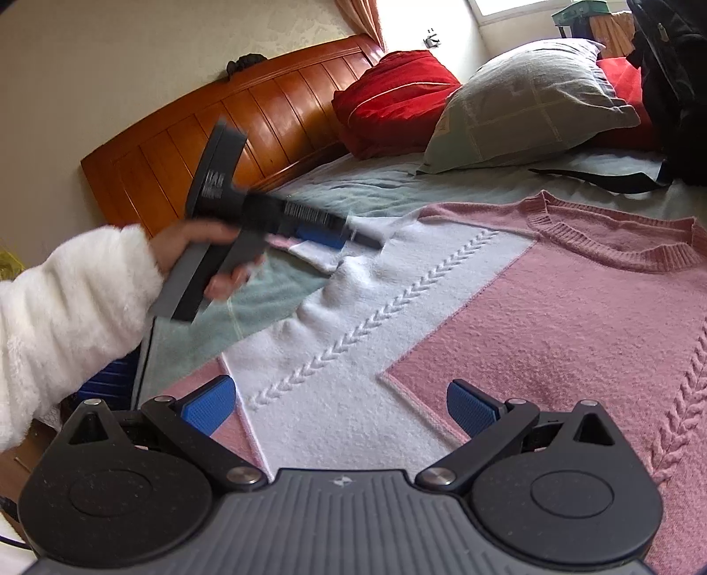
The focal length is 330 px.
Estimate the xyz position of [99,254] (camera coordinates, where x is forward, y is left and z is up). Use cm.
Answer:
(24.1, 22.4, 4.6)

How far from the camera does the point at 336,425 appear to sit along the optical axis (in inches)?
7.84

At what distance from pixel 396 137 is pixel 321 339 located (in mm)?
774

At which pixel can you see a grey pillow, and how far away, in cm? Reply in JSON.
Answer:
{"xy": [525, 101], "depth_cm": 41.1}

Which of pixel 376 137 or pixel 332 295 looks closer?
pixel 332 295

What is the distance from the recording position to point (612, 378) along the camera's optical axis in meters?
0.131

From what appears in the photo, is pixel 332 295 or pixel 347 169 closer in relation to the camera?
pixel 332 295

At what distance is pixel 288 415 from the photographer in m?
0.223

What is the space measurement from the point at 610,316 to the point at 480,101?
1.708 feet

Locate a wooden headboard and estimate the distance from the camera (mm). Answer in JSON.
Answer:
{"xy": [265, 121], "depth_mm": 1178}

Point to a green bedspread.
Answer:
(375, 186)

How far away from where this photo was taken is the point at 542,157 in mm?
429

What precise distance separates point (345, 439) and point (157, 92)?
4.767 feet

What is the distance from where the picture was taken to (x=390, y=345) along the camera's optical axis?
9.35 inches

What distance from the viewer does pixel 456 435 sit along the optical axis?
0.157m

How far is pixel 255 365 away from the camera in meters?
0.294

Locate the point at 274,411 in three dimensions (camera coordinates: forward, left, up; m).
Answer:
(0.232, 0.050, -0.080)

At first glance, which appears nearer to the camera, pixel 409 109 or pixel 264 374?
pixel 264 374

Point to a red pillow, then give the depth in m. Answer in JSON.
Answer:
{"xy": [398, 97], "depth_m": 0.916}

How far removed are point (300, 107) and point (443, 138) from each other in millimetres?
912

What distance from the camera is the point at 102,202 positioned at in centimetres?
97.4
